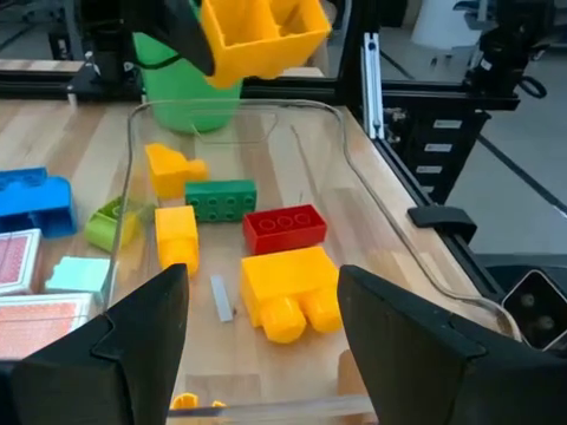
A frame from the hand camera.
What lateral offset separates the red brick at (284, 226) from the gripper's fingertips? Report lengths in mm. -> right by 32 mm
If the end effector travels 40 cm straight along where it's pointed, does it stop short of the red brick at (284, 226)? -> no
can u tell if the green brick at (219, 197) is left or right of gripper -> left
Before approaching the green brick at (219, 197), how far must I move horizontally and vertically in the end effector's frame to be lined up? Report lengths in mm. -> left by 23 mm / down by 44 mm
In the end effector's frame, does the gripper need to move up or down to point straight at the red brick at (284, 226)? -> down
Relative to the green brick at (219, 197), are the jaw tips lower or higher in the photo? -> lower
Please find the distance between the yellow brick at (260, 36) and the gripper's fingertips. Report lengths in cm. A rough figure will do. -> 16 cm
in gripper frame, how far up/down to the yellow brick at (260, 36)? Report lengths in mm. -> up by 78 mm
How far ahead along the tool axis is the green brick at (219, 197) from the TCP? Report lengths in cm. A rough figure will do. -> 22 cm
